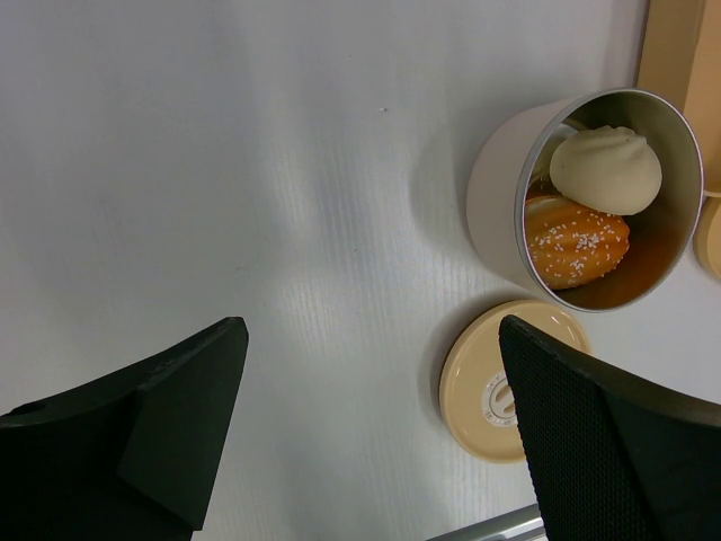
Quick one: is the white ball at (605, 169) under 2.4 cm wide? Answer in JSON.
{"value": false}
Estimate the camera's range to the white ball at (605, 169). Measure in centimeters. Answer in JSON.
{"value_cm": 23}
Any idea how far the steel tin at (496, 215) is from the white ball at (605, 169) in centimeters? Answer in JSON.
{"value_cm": 6}
